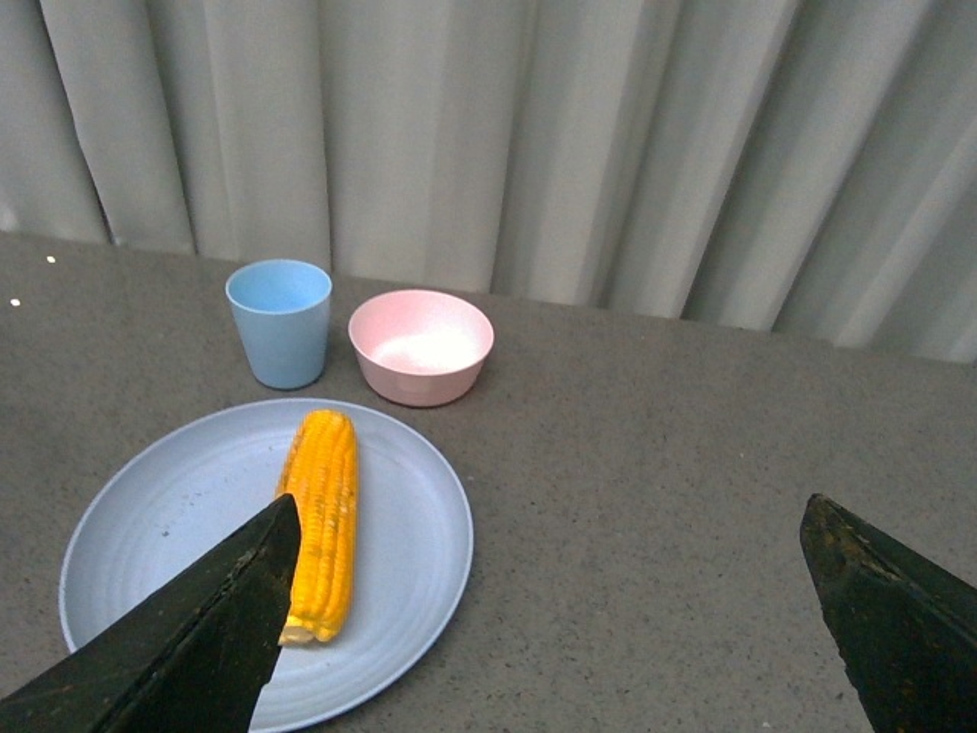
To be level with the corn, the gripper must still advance 8.3 inches.
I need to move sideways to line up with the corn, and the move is 4.3 inches to the left.
